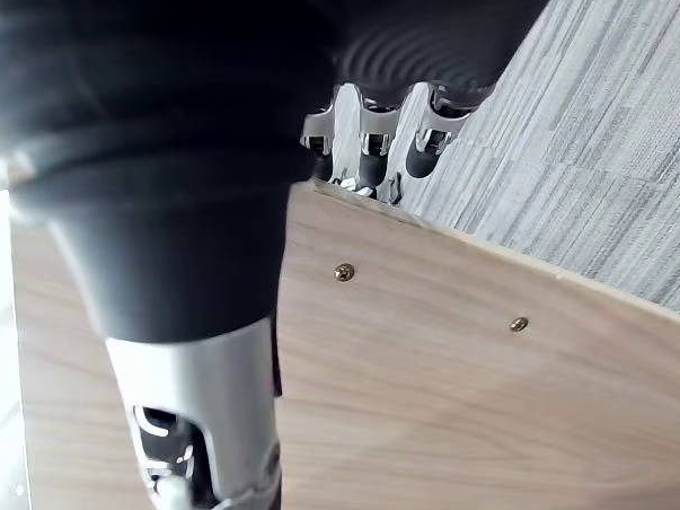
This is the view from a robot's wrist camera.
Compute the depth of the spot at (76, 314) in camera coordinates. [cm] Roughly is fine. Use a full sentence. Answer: From the look of it, the spot at (76, 314) is 17 cm from the camera.
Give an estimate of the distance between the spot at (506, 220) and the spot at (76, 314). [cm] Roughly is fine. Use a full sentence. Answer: The 3D distance between the spot at (506, 220) and the spot at (76, 314) comes to 113 cm.
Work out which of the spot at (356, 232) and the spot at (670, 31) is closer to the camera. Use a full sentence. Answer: For the spot at (356, 232) versus the spot at (670, 31), closer to the camera is the spot at (356, 232).
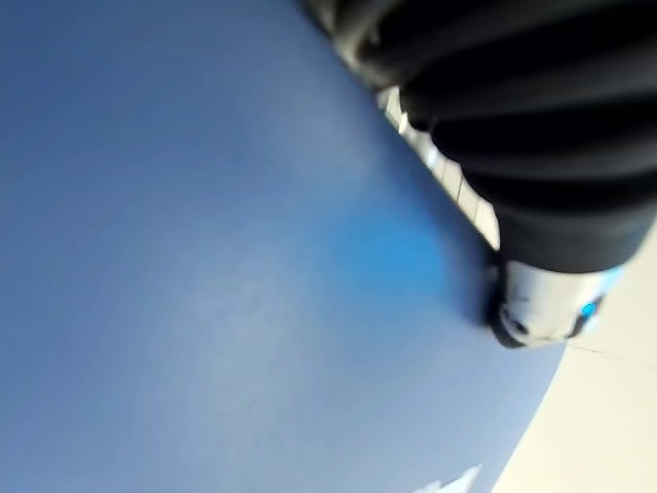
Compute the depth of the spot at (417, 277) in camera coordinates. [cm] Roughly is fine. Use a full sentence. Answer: From the look of it, the spot at (417, 277) is 9 cm from the camera.
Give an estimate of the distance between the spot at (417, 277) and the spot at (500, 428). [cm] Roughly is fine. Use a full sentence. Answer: The 3D distance between the spot at (417, 277) and the spot at (500, 428) comes to 15 cm.
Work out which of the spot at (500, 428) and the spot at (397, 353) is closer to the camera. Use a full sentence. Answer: For the spot at (500, 428) versus the spot at (397, 353), closer to the camera is the spot at (397, 353).
